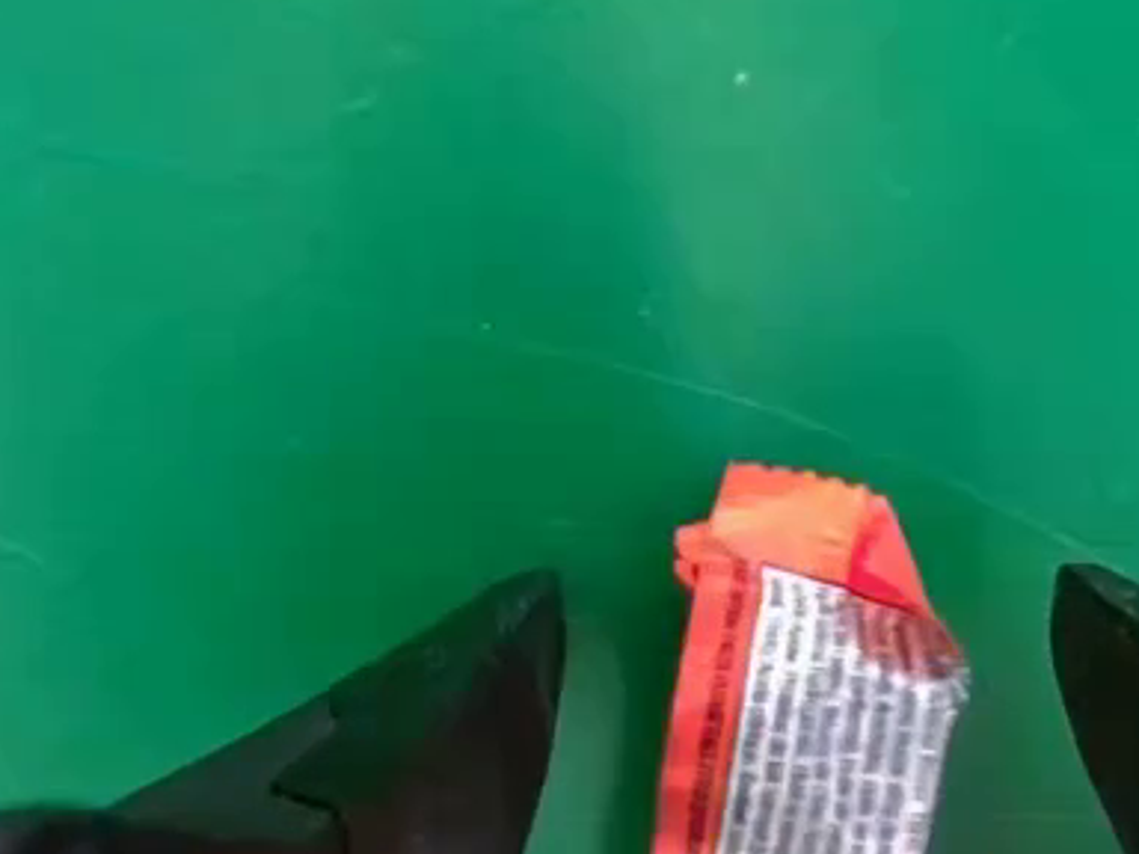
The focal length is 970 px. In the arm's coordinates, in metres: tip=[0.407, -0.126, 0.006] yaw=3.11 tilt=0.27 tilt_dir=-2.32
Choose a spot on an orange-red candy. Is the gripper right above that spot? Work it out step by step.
Orange-red candy: pixel (796, 739)
Where the gripper would land: (799, 631)
Gap right in the image: about -0.005 m
Gap up in the image: about -0.006 m
Image right, in the arm's axes = (cos(yaw), sin(yaw)) = (cos(3.11), sin(3.11)) = (-1.000, 0.032)
Image up, in the arm's axes = (-sin(yaw), cos(yaw)) = (-0.032, -1.000)
Move = gap right * image right + gap up * image up = -0.005 * (-1.000, 0.032) + (-0.006) * (-0.032, -1.000) = (0.005, 0.006) m
Goal = tip + move = (0.407, -0.126) + (0.005, 0.006) = (0.412, -0.120) m
Length of the move = sqrt(0.005^2 + 0.006^2) = 0.008 m
Lined up (within 0.02 m)? 0.008 < 0.02, so yes
